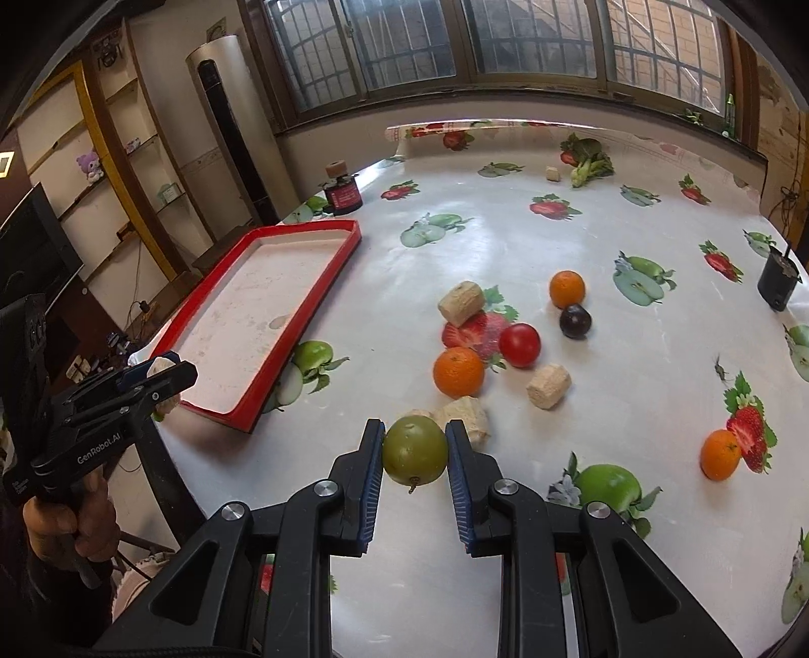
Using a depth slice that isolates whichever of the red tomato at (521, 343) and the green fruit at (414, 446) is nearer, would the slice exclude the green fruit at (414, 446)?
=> No
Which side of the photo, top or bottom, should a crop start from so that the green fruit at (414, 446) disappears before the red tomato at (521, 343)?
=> Bottom
